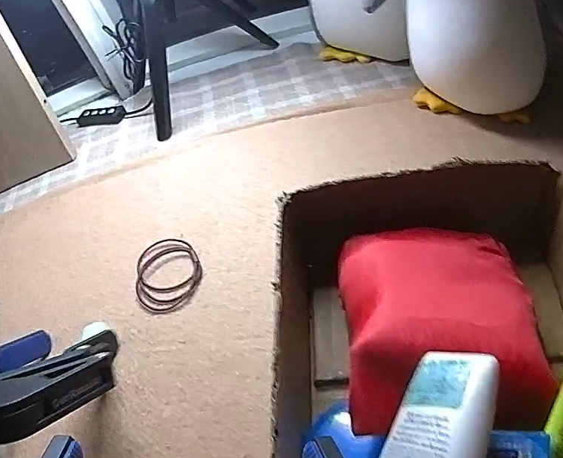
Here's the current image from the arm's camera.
Work out how far the surface at column 282, row 47 is from the surface at column 131, row 415. Give it in centimeters. Return JSON.
Answer: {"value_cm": 44.8}
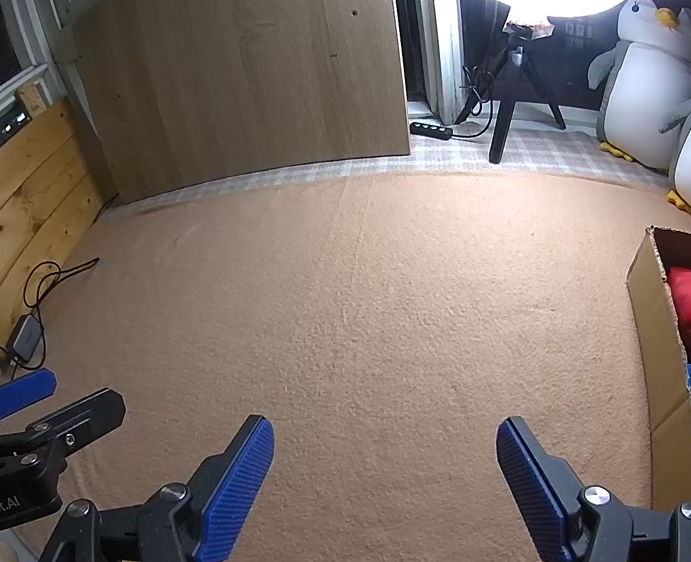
Work out how far the brown box near column 656, row 341 is from the surface at column 657, row 234. Give it in centimeters. Return JSON.
Answer: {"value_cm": 9.5}
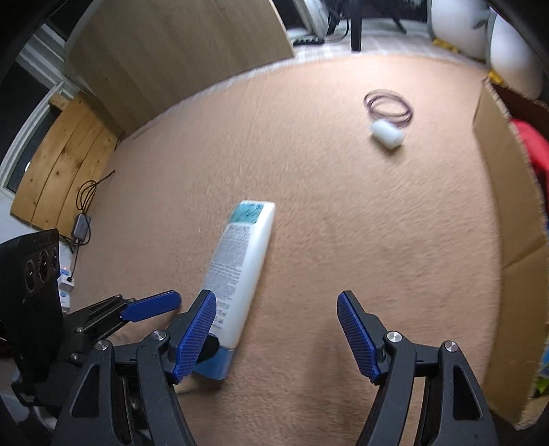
Work out how far the surface at column 271, row 99 is from the small white cylinder near column 386, row 134. Give it in centimeters. Return JSON.
Answer: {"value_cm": 17.0}
